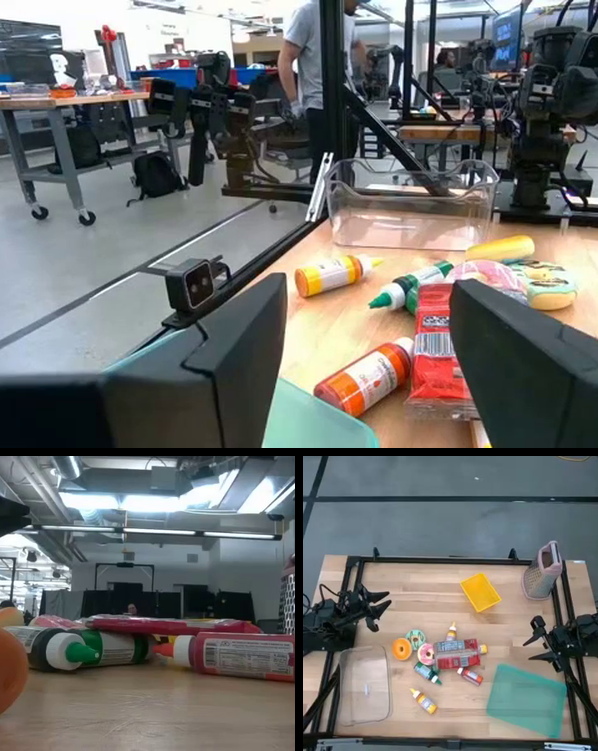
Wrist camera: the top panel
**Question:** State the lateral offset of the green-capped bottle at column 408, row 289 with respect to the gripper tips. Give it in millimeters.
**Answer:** 70 mm to the right

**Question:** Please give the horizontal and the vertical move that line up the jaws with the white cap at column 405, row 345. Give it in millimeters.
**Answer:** 50 mm to the right and 163 mm down

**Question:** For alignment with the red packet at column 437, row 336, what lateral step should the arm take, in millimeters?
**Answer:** 74 mm to the right

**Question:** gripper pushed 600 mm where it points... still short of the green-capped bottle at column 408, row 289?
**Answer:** No

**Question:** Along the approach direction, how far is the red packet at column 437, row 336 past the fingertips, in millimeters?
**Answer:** About 180 mm

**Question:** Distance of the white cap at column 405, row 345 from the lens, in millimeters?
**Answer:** About 344 mm

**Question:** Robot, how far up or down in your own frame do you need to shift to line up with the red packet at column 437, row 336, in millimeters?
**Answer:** 147 mm down

